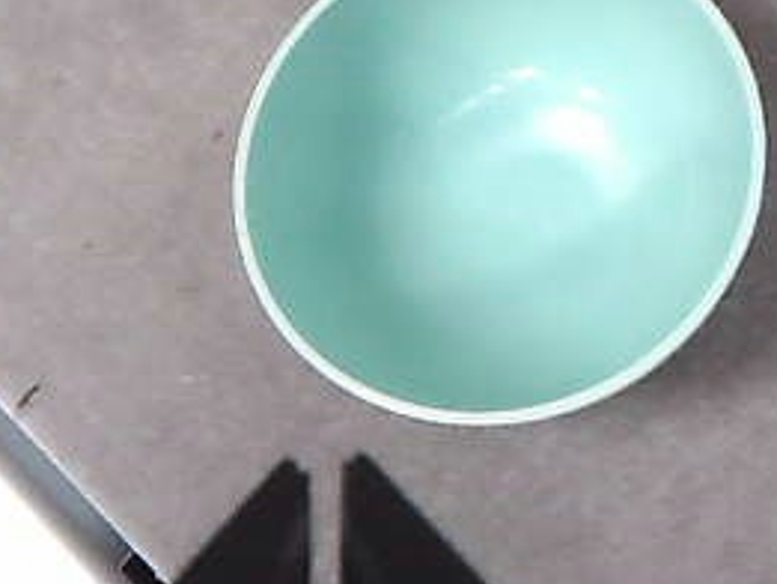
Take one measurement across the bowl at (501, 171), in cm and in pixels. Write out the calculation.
True size ≈ 11.5 cm
Opposite edges: (236, 169), (763, 169)
Apparent size = 763 - 236 = 527 px
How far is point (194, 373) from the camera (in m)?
0.37
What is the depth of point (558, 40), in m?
0.34
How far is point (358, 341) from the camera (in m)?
0.32
